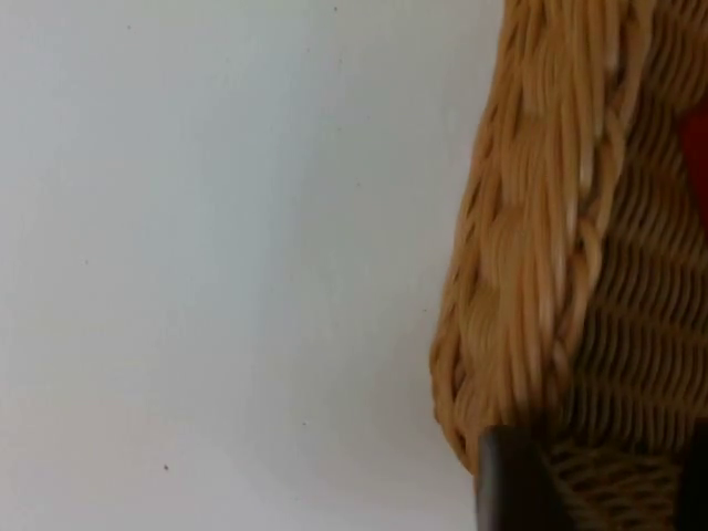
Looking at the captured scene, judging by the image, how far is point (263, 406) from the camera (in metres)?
0.175

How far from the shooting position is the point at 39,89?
148mm

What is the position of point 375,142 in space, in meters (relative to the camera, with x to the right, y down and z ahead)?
(0.005, -0.037, 0.188)

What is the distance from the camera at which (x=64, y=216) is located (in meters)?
0.151

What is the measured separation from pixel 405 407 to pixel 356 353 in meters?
0.023

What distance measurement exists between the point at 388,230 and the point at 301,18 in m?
0.060

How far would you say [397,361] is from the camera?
0.635ft

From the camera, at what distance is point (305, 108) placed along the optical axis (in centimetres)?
17.8

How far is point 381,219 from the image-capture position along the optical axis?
0.189m

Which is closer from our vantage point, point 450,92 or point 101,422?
point 101,422

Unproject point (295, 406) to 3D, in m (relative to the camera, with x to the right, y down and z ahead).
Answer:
(-0.016, 0.034, 0.179)

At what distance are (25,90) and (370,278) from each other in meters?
0.094

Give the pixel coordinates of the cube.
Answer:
(697, 144)

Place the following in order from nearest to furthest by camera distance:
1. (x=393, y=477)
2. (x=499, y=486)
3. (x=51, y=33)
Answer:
(x=499, y=486) < (x=51, y=33) < (x=393, y=477)

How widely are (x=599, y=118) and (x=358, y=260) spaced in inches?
2.84

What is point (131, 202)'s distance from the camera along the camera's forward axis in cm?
15.8

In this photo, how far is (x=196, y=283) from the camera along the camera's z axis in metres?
0.166

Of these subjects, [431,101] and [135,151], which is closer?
[135,151]
